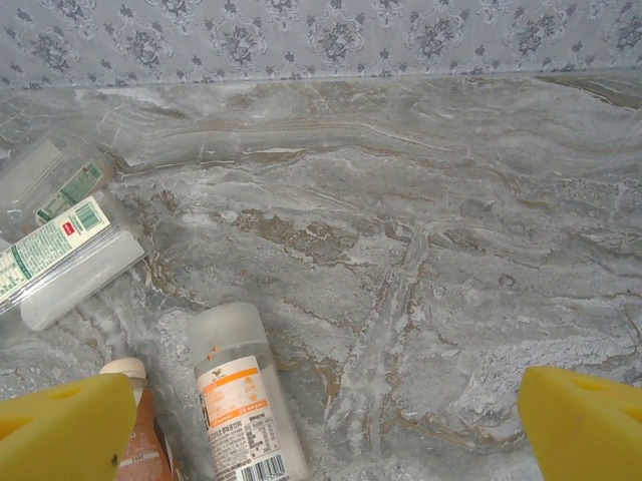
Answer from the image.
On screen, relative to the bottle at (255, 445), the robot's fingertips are higher.
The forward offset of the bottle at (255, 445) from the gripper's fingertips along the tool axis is 3.7 in.
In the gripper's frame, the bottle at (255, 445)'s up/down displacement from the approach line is 5.7 in down.
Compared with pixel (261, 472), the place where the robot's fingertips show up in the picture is higher.
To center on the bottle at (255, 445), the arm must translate left.
